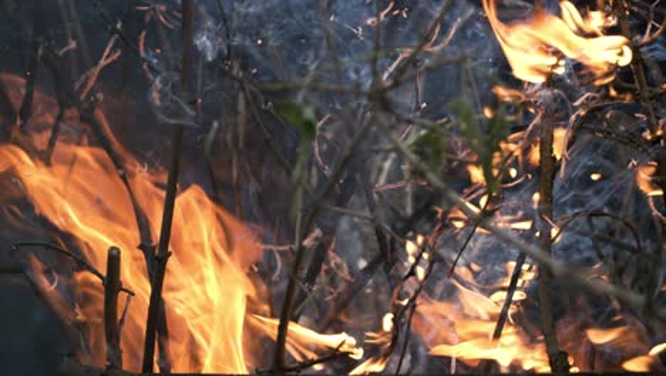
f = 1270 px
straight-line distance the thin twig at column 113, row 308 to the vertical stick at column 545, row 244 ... 0.59m.
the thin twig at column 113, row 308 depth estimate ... 1.70m.
